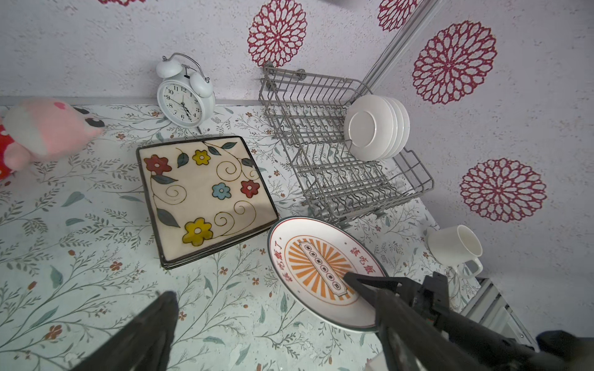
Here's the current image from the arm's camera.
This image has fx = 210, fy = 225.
**Choose which is wider in reality, the white mug or the flowered plate at 209,201.
A: the flowered plate
B: the white mug**
A

**To get to the white mug in this view, which way must the white alarm clock slide, left or right?
A: left
B: right**
B

**Which side of the image would the flowered plate at 209,201 move toward on its way to the round white plate at 368,119, the left or the right?
A: left
B: right**
B

**vertically in the picture, does the white mug go down or up to reach the round white plate at 368,119?
A: down
B: up**
B

**Which way does the white alarm clock have to go in the picture to reach the flowered plate at 209,201? Up or down?
A: up
B: down**
B

